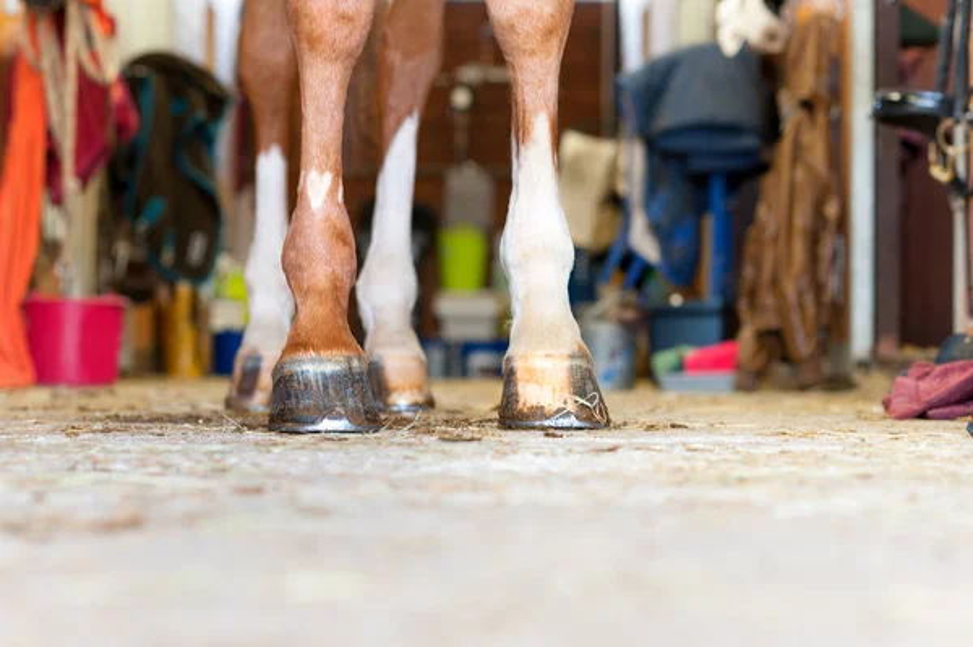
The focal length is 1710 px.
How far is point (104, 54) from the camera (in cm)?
472.4
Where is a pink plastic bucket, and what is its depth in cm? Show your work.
Location: (75, 339)
Endpoints: (28, 334), (120, 342)
Size in pixels = √((120 − 28)² + (342 − 334)²) = 92 px
Real size ≈ 25.1 cm
Depth = focal length × real size / size in pixels = 1710 × 25.1 / 92 = 466.5 cm
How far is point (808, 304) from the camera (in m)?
4.538
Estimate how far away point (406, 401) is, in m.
3.208
